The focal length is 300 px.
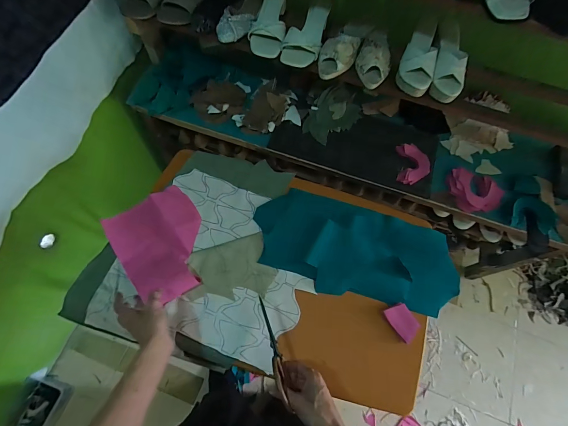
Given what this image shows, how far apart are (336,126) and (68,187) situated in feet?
2.992

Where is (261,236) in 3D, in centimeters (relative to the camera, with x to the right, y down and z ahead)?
(-5.6, 5.9, 76.4)

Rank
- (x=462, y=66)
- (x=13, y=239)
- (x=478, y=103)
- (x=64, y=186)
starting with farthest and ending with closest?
(x=478, y=103) → (x=64, y=186) → (x=13, y=239) → (x=462, y=66)

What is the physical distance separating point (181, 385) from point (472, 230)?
1346mm

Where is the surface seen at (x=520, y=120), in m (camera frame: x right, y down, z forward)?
(0.820, -0.320, 1.055)

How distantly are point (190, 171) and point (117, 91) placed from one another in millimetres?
489

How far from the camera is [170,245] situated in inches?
28.37

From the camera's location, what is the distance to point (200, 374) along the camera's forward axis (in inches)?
49.92

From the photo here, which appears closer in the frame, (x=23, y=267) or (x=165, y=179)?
(x=165, y=179)

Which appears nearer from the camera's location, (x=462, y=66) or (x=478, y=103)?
(x=462, y=66)

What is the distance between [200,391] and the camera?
3.971 ft

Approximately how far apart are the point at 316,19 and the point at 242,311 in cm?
77.3

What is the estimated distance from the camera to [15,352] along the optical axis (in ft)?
3.409

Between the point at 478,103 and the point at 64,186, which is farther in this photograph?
the point at 478,103

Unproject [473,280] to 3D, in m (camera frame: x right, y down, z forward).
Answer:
(0.917, 0.326, 1.473)

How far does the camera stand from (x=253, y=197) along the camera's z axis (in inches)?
32.04

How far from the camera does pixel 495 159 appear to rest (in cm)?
105.8

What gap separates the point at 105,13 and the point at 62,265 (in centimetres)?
84.4

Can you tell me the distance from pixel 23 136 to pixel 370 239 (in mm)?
907

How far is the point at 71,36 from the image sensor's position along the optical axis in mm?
816

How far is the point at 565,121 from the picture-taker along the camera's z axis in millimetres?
997

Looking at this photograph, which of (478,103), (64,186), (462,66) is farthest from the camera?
(478,103)

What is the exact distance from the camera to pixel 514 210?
0.938 metres
